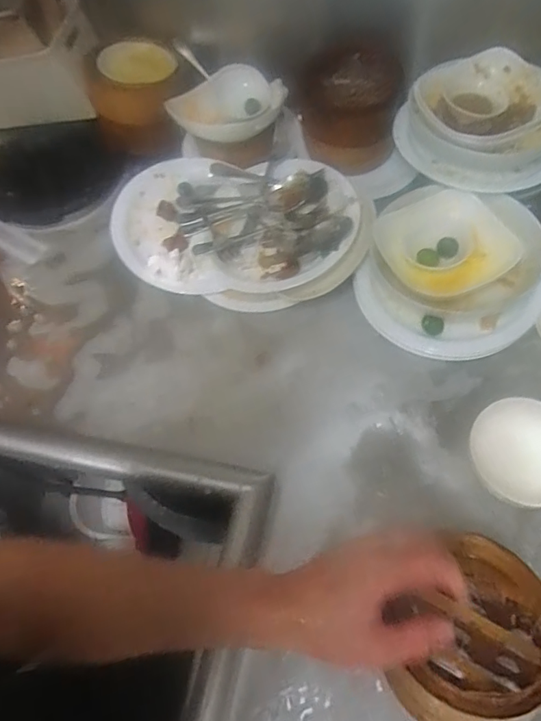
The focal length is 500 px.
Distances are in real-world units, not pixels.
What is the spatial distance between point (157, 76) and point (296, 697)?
83.2cm

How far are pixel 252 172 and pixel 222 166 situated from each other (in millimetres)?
48

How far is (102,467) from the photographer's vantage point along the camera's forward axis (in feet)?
1.777

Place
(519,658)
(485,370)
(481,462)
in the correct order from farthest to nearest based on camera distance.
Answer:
(485,370)
(481,462)
(519,658)

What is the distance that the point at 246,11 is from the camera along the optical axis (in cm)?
75.0

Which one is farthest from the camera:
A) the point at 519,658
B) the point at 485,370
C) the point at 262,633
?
the point at 485,370

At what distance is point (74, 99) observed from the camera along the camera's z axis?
32.17 inches

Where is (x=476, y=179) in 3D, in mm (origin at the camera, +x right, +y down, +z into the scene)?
(277, -242, 645)

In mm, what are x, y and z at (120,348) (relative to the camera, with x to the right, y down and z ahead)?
(-198, -17, 674)

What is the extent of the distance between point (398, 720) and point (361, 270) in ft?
1.546

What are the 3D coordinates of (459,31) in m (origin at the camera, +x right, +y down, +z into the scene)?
(0.275, -0.479, 0.689)

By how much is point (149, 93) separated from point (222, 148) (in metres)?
0.146

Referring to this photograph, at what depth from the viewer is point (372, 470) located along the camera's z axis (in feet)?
1.846

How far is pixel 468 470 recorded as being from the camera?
0.554m

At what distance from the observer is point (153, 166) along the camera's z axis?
2.472 ft

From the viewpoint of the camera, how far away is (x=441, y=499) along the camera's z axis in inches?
21.47

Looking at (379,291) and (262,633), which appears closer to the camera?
(262,633)

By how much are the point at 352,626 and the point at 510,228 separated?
1.616 ft

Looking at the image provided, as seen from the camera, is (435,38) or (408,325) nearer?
(408,325)

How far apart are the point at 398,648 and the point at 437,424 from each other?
281 mm

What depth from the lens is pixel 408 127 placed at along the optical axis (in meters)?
0.671

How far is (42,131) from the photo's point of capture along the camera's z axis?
2.968ft
